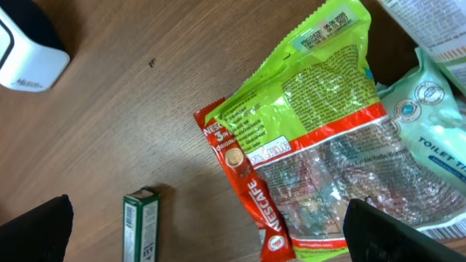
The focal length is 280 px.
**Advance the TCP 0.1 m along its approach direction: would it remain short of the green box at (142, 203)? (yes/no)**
Yes

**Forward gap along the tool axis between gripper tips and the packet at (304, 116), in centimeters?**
Around 10.1 cm to go.

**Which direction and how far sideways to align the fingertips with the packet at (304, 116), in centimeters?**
Something like 6.5 cm right.

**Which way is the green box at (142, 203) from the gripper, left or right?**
left

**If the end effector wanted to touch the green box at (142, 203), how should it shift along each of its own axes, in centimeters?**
The gripper should go 7.0 cm left, 14.2 cm down and 15.5 cm forward.

